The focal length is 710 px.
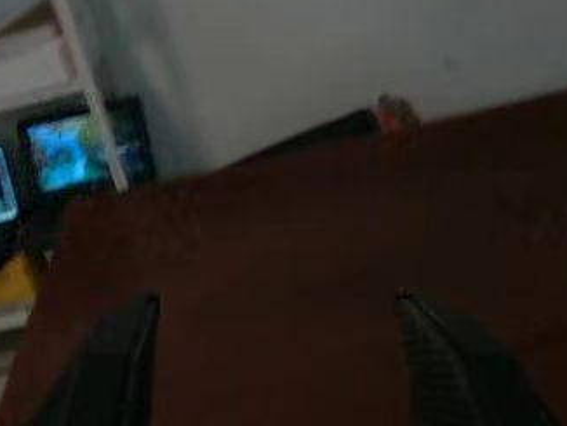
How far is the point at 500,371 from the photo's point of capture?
0.287 feet

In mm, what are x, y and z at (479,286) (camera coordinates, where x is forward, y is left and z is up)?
(405, -106, -40)

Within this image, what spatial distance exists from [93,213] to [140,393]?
48.6cm

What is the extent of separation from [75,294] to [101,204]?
121 mm

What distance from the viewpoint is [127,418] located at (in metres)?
0.076

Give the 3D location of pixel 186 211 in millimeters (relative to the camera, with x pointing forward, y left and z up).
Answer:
(524, 73, 2)

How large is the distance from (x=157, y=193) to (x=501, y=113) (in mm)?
276

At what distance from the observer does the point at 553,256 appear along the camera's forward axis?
42.1 centimetres

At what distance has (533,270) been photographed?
0.413 meters

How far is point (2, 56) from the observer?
107.5cm

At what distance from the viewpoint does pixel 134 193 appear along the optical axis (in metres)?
0.566

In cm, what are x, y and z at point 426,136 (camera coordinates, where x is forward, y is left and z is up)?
(56.6, -10.9, 5.9)

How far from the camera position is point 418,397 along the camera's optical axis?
10.3cm

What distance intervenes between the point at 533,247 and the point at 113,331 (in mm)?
376

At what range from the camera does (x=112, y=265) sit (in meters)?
0.480

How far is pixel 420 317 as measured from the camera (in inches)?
4.09
